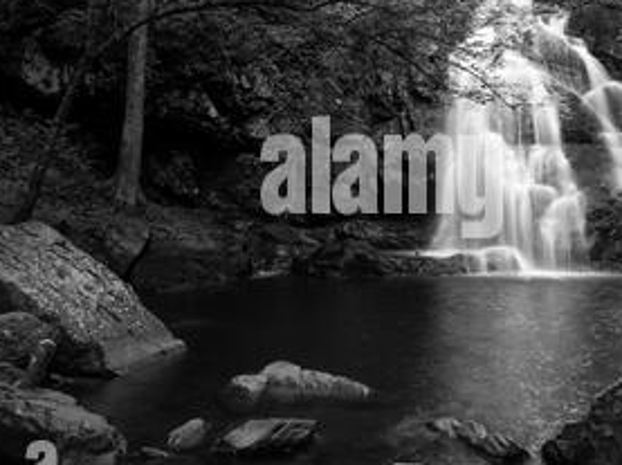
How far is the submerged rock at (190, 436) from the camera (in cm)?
622.1
